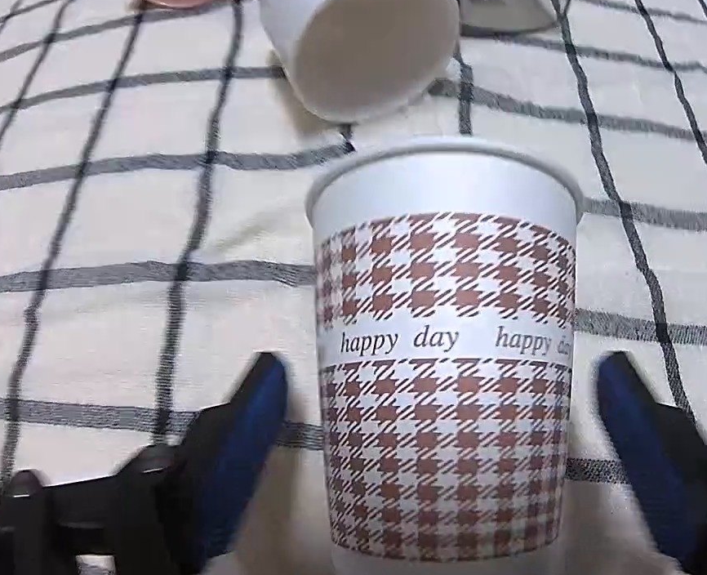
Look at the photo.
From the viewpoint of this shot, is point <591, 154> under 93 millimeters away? no
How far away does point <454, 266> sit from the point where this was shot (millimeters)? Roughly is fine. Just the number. 92
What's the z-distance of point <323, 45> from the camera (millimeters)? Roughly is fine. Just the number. 155
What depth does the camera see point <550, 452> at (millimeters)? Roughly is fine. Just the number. 92
